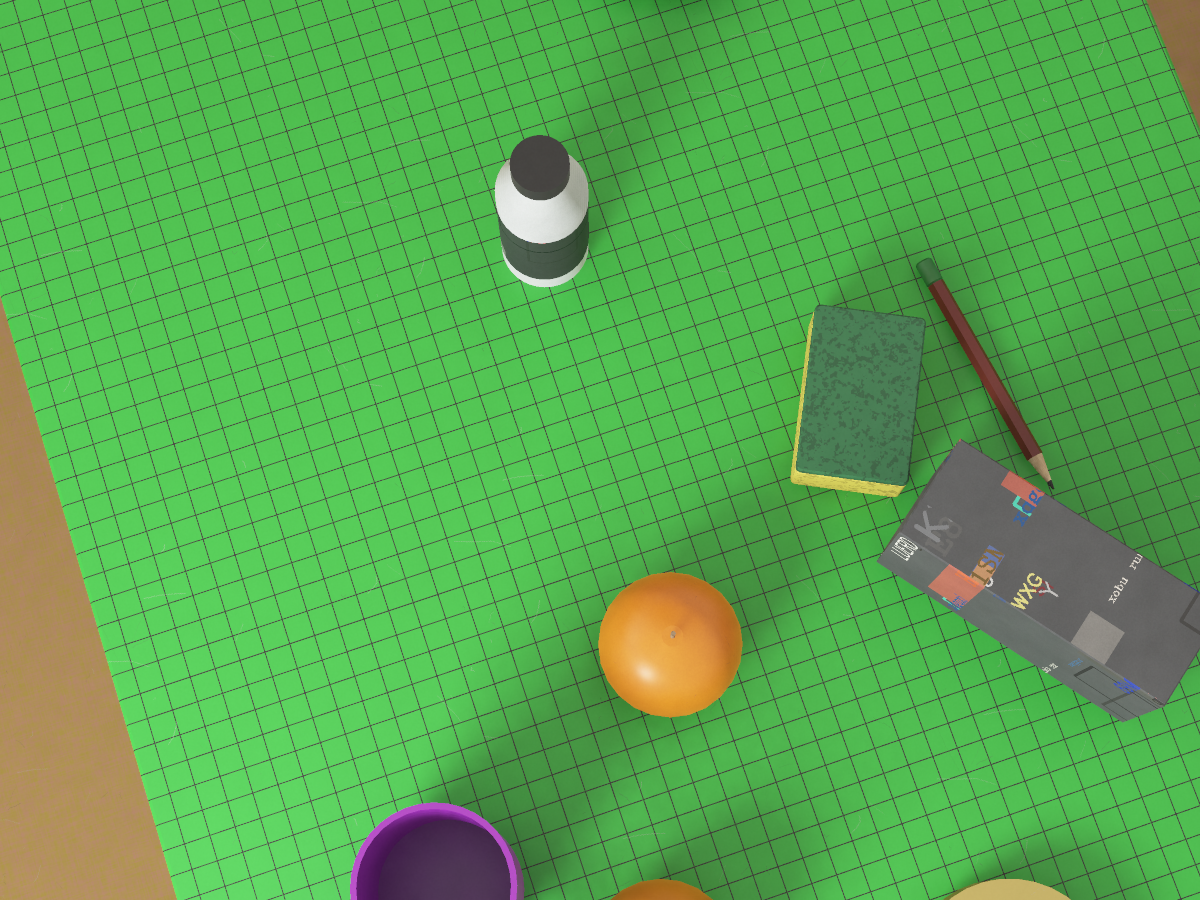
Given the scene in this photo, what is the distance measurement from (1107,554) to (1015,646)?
91mm

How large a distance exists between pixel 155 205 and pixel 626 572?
33.5 centimetres

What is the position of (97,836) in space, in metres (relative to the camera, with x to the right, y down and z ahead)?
(-0.418, 0.322, 1.848)

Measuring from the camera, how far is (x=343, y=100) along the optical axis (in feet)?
4.119

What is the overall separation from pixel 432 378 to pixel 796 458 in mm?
206

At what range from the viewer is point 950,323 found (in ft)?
4.012

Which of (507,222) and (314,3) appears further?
(314,3)

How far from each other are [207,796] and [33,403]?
237 mm

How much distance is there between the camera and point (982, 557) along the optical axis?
111.0 cm

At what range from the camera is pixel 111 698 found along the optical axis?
187.2cm

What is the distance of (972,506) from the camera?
3.659 ft

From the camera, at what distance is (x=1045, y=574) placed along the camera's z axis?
3.635ft

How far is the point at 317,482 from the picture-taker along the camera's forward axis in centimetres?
120.9

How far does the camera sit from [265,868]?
1166mm

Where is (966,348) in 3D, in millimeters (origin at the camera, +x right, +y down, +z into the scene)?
(201, -56, 1219)

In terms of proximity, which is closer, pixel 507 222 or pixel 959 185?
pixel 507 222
